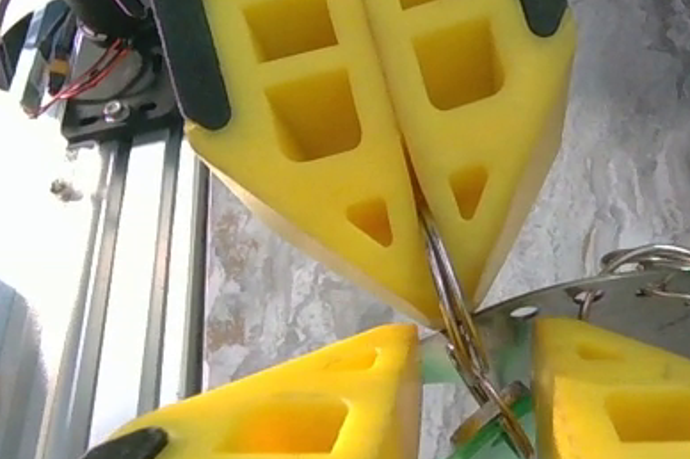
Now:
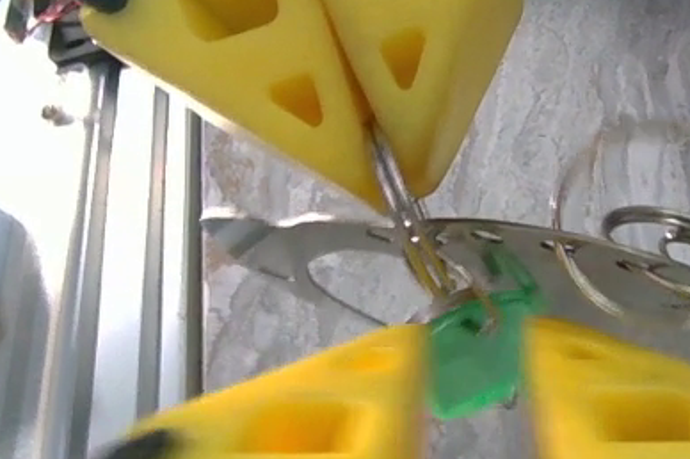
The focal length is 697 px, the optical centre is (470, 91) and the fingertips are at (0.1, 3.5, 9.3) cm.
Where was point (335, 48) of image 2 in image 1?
[408, 177]
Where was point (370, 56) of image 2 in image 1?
[440, 186]
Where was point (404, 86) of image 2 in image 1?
[467, 216]
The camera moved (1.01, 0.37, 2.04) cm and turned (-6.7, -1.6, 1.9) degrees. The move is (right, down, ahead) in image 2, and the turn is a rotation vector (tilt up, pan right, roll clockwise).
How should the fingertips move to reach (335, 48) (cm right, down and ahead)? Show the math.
Same point in image 1: (408, 177)
Lens distortion: small
Corrected for the turn = (408, 177) rotated by (6.7, 1.6, -1.9) degrees = (430, 97)
Disparity in x = 430 − 335 = 95 px
Pixels from centre = 430 − 470 = -40 px
Depth = (focal length × move right − pixels from centre × move ahead) / disparity = (697 × 1.01 − (-40) × 2.04) / 95 = (703.97 − (-81.6)) / 95 = 785.57 / 95 = 8.3 cm
Right of the camera = (x − centre x) × depth / focal length = (335 − 470) × 8.3 / 697 = -1.6 cm
Down from the camera = (y − centre y) × depth / focal length = (48 − 91) × 8.3 / 697 = -0.5 cm
Offset = (right, down, depth) − fingertips = (-1.6, -0.5, 8.3) − (0.1, 3.5, 9.3) = (-1.7, -4.0, -1.0) cm
Between the fingers? no
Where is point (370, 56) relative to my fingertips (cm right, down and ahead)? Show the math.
Same point in image 1: (440, 186)
Lens distortion: small
Corrected for the turn = (440, 186) rotated by (6.7, 1.6, -1.9) degrees = (461, 104)
Disparity in x = 461 − 370 = 91 px
Pixels from centre = 461 − 470 = -9 px
Depth = (focal length × move right − pixels from centre × move ahead) / disparity = (697 × 1.01 − (-9) × 2.04) / 91 = (703.97 − (-18.36)) / 91 = 722.33 / 91 = 7.9 cm
Right of the camera = (x − centre x) × depth / focal length = (370 − 470) × 7.9 / 697 = -1.1 cm
Down from the camera = (y − centre y) × depth / focal length = (56 − 91) × 7.9 / 697 = -0.4 cm
Offset = (right, down, depth) − fingertips = (-1.1, -0.4, 7.9) − (0.1, 3.5, 9.3) = (-1.2, -3.9, -1.4) cm
Between the fingers? no
